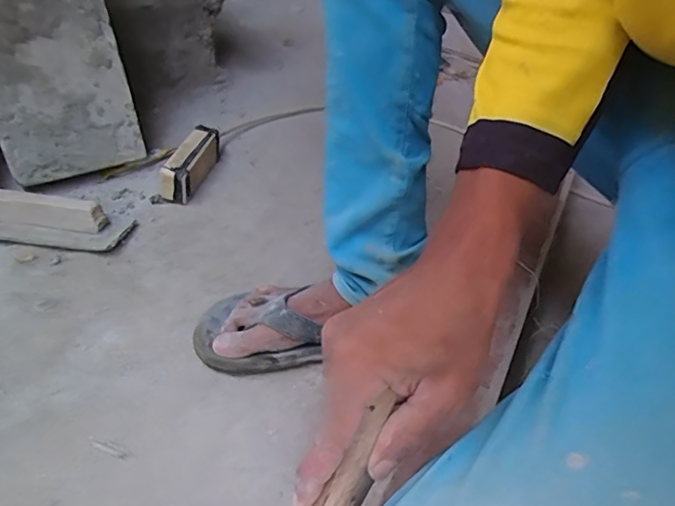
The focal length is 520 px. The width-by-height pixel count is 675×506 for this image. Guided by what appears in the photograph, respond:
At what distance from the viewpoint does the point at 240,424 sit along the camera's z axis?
512 millimetres

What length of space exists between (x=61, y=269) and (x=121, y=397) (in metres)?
0.214

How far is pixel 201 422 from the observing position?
1.679 ft

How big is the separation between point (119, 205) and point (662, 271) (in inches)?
27.33

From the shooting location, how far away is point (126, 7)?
35.20 inches

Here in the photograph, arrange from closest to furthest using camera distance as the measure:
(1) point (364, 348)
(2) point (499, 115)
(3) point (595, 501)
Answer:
(3) point (595, 501) < (1) point (364, 348) < (2) point (499, 115)

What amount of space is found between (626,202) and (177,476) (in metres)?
0.418

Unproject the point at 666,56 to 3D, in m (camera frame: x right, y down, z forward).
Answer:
(0.181, -0.109, 0.306)

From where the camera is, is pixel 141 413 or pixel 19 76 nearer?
pixel 141 413

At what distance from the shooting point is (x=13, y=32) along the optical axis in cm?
68.1

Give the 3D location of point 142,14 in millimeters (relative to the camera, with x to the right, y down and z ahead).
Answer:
(-356, -434, 929)

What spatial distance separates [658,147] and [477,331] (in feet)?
0.546

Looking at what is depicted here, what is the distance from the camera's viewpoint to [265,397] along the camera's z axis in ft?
1.755

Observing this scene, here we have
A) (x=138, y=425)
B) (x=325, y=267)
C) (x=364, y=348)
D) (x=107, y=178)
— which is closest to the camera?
(x=364, y=348)

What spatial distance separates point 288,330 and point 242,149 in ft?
1.543

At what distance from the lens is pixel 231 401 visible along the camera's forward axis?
53.2cm

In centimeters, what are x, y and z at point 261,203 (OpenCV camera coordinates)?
(-11.7, -7.6, 79.8)

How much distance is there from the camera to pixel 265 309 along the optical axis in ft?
1.851

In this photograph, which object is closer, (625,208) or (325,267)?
(625,208)

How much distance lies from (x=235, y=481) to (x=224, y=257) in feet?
1.000

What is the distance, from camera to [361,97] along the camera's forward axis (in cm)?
48.4

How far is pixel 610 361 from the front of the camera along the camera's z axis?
0.887 ft

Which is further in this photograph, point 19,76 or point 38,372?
point 19,76
